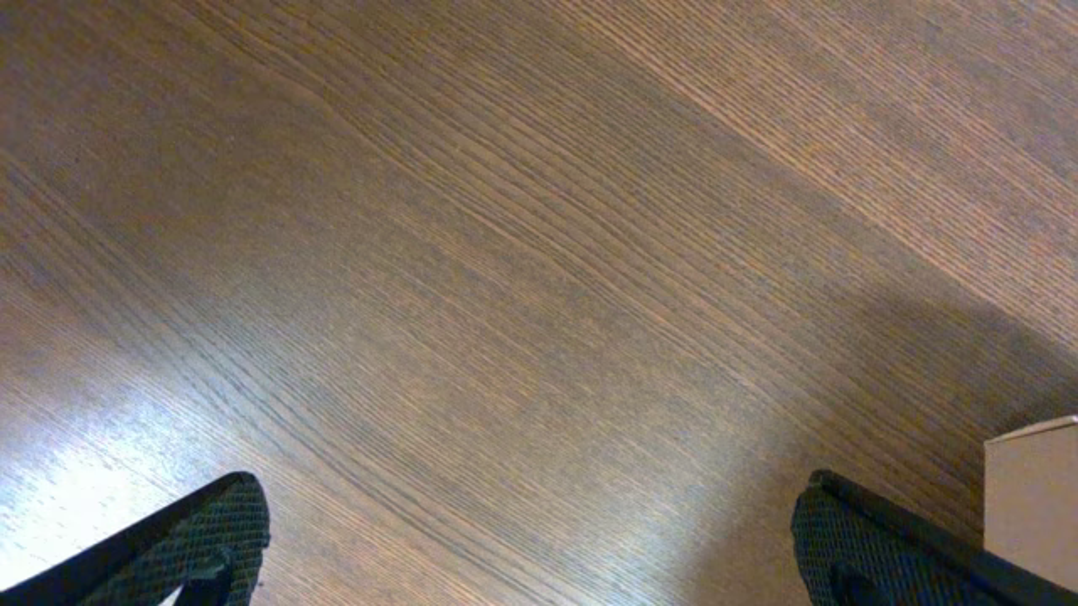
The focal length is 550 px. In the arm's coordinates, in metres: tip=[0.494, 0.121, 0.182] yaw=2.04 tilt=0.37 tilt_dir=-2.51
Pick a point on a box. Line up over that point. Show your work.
Box: at (1031, 457)
Where the gripper would land: (561, 334)
Error right in the picture: about 0.209 m
Error up in the picture: about -0.045 m
Picture right, in the arm's axes = (cos(yaw), sin(yaw)) = (cos(2.04), sin(2.04)) = (-0.452, 0.892)
Picture up, in the arm's axes = (-sin(yaw), cos(yaw)) = (-0.892, -0.452)
Move = error right * picture right + error up * picture up = 0.209 * (-0.452, 0.892) + (-0.045) * (-0.892, -0.452) = (-0.054, 0.207) m
New position = tip + move = (0.494, 0.121) + (-0.054, 0.207) = (0.440, 0.328) m
Distance to move = sqrt((-0.054)^2 + 0.207^2) = 0.214 m
Lined up to begin with (within 0.02 m)? 0.214 >= 0.02, so no
